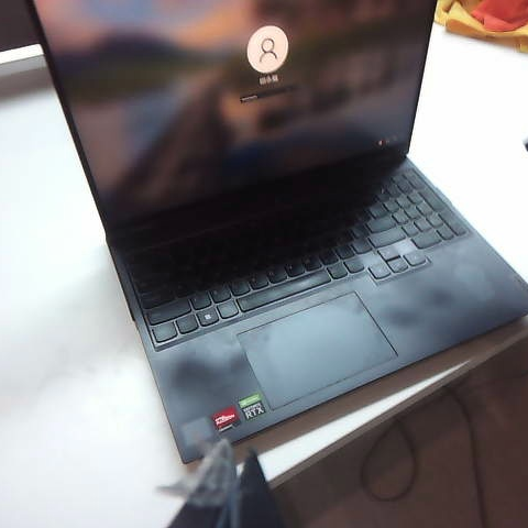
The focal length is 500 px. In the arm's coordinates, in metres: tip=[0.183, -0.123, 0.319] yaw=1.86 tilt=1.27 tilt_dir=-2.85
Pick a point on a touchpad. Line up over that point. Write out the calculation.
Touchpad: at (315, 347)
Going straight down, the gripper lands: below the image
Error right in the image: about 0.036 m
Error up in the image: about 0.211 m
Image right, in the arm's axes = (cos(yaw), sin(yaw)) = (cos(1.86), sin(1.86)) = (-0.285, 0.958)
Image up, in the arm's axes = (-sin(yaw), cos(yaw)) = (-0.958, -0.285)
Move = error right * image right + error up * image up = 0.036 * (-0.285, 0.958) + 0.211 * (-0.958, -0.285) = (-0.212, -0.026) m
Goal = tip + move = (0.183, -0.123) + (-0.212, -0.026) = (-0.029, -0.149) m
Length of the move = sqrt((-0.212)^2 + (-0.026)^2) = 0.214 m
Already lined up (within 0.02 m)? 0.214 >= 0.02, so no
